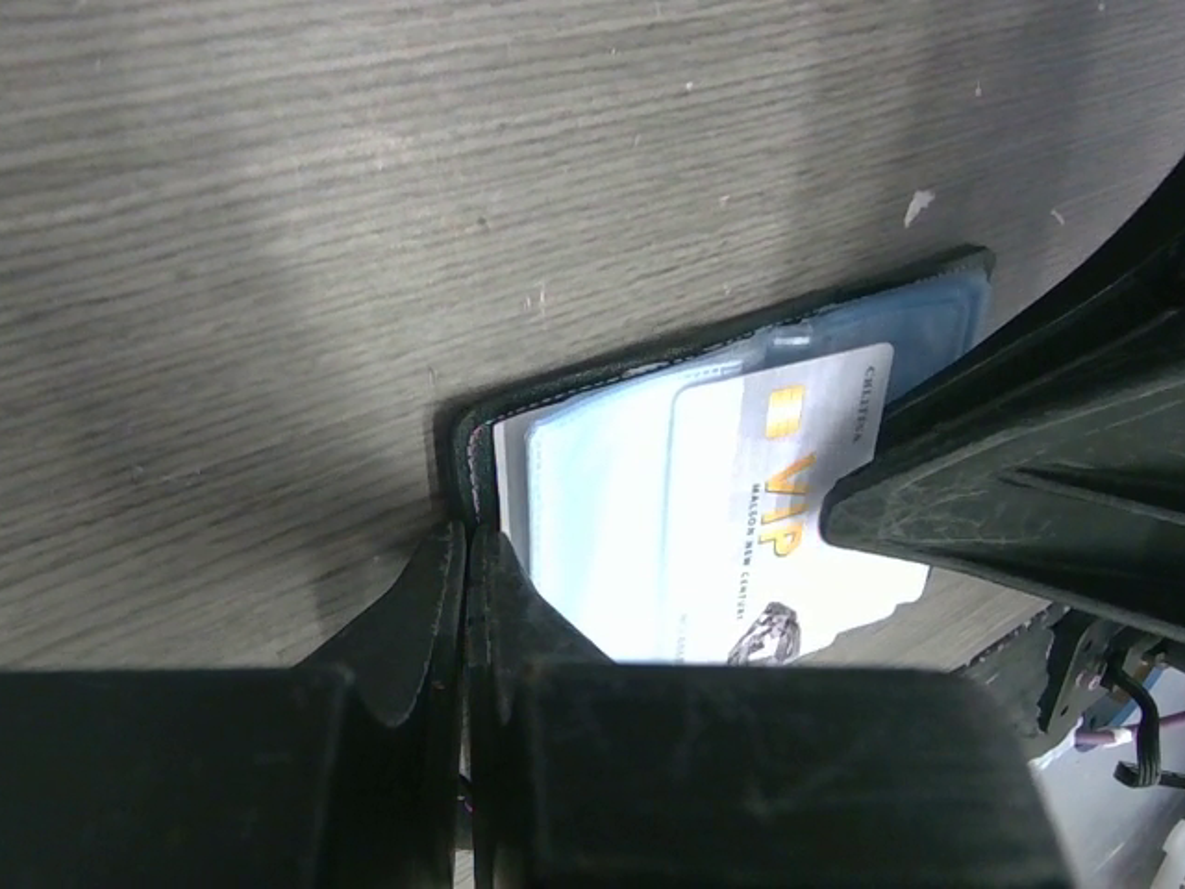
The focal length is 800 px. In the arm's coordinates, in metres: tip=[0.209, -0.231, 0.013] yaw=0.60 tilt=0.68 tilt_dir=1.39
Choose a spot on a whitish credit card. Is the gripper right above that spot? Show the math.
Whitish credit card: at (774, 502)
Where the gripper would land: (450, 536)
Gap right in the picture ≈ 0.075 m
Gap up in the picture ≈ -0.006 m, after correcting for the viewing angle (in raw pixels, the point is above the landing spot)
Picture right, in the arm's axes = (cos(yaw), sin(yaw)) = (cos(0.60), sin(0.60)) = (0.825, 0.565)
Picture up, in the arm's axes = (-sin(yaw), cos(yaw)) = (-0.565, 0.825)
Move = gap right * picture right + gap up * picture up = 0.075 * (0.825, 0.565) + (-0.006) * (-0.565, 0.825) = (0.065, 0.037) m
Goal = tip + move = (0.209, -0.231) + (0.065, 0.037) = (0.274, -0.194) m
Distance to move = sqrt(0.065^2 + 0.037^2) = 0.075 m
Lined up (within 0.02 m)? 0.075 >= 0.02, so no
